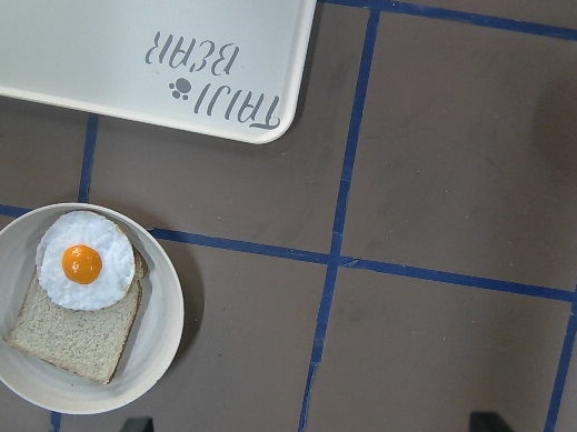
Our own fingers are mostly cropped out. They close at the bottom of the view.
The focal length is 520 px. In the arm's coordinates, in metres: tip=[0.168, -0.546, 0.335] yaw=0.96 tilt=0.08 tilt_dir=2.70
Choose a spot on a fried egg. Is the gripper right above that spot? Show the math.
Fried egg: pixel (83, 253)
Where the gripper would land: (289, 288)
Gap right in the image ≈ -0.184 m
Gap up in the image ≈ 0.041 m
Image right, in the arm's axes = (cos(yaw), sin(yaw)) = (cos(0.96), sin(0.96)) = (0.574, 0.819)
Image up, in the arm's axes = (-sin(yaw), cos(yaw)) = (-0.819, 0.574)
Move = gap right × image right + gap up × image up = -0.184 × (0.574, 0.819) + 0.041 × (-0.819, 0.574) = (-0.139, -0.127) m
New position = tip + move = (0.168, -0.546) + (-0.139, -0.127) = (0.029, -0.673) m
Distance to move = √((-0.139)² + (-0.127)²) = 0.188 m
Lined up (within 0.02 m)? 0.188 ≥ 0.02, so no
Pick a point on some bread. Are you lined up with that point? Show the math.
Bread: pixel (83, 342)
Where the gripper would land: (289, 288)
Gap right in the image ≈ -0.194 m
Gap up in the image ≈ -0.043 m
Image right, in the arm's axes = (cos(yaw), sin(yaw)) = (cos(0.96), sin(0.96)) = (0.574, 0.819)
Image up, in the arm's axes = (-sin(yaw), cos(yaw)) = (-0.819, 0.574)
Move = gap right × image right + gap up × image up = -0.194 × (0.574, 0.819) + (-0.043) × (-0.819, 0.574) = (-0.076, -0.184) m
New position = tip + move = (0.168, -0.546) + (-0.076, -0.184) = (0.092, -0.730) m
Distance to move = √((-0.076)² + (-0.184)²) = 0.199 m
Lined up (within 0.02 m)? 0.199 ≥ 0.02, so no
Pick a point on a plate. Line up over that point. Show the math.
Plate: pixel (7, 264)
Where the gripper would land: (289, 288)
Gap right in the image ≈ -0.264 m
Gap up in the image ≈ 0.031 m
Image right, in the arm's axes = (cos(yaw), sin(yaw)) = (cos(0.96), sin(0.96)) = (0.574, 0.819)
Image up, in the arm's axes = (-sin(yaw), cos(yaw)) = (-0.819, 0.574)
Move = gap right × image right + gap up × image up = -0.264 × (0.574, 0.819) + 0.031 × (-0.819, 0.574) = (-0.177, -0.198) m
New position = tip + move = (0.168, -0.546) + (-0.177, -0.198) = (-0.009, -0.744) m
Distance to move = √((-0.177)² + (-0.198)²) = 0.266 m
Lined up already (within 0.02 m)? 0.266 ≥ 0.02, so no
